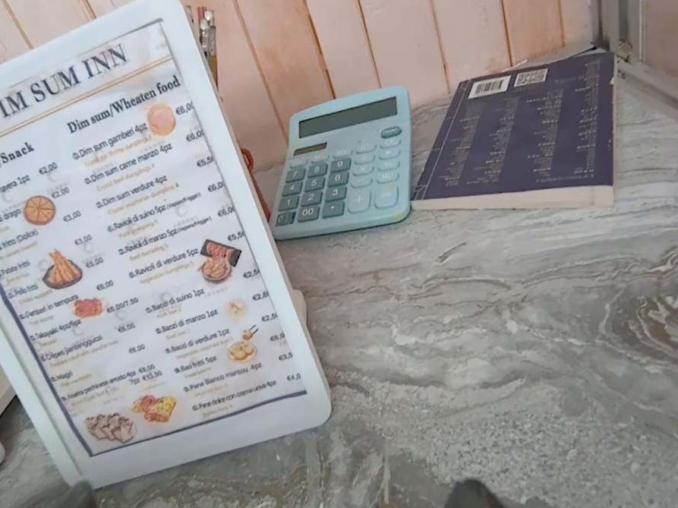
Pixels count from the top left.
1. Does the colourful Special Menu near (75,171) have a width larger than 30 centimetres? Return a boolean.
False
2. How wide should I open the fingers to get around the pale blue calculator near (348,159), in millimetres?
118 millimetres.
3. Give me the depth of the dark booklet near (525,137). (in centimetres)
39.6 centimetres.
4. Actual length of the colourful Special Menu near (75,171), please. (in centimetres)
19.8 centimetres.
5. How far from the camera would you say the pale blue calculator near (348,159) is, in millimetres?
453 millimetres.
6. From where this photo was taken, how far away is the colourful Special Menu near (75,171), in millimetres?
264 millimetres.
